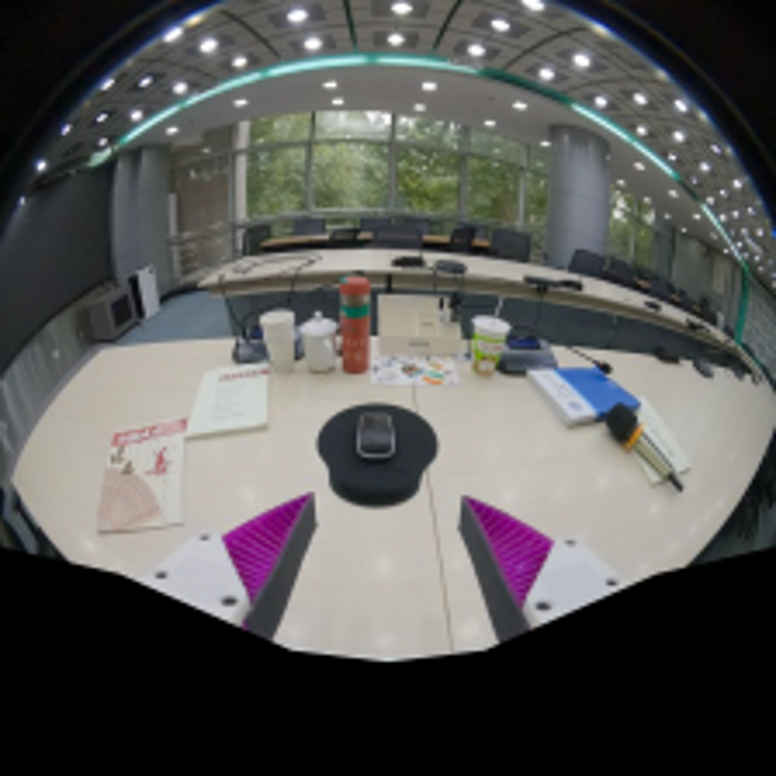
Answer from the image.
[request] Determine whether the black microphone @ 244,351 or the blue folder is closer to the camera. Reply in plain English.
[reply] Pretty sure it's the blue folder.
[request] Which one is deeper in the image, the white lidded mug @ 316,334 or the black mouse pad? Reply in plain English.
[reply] The white lidded mug, I'd say.
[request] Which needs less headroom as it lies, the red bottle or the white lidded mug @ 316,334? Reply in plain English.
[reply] The white lidded mug is less tall.
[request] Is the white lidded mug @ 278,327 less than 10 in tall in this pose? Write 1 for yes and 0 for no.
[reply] 1
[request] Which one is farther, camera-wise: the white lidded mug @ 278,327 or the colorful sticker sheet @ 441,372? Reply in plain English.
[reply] Probably the colorful sticker sheet.
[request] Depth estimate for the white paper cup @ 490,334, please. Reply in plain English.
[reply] Close to 25.7 in.
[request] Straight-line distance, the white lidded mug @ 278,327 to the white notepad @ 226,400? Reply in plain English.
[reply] ~7.9 in
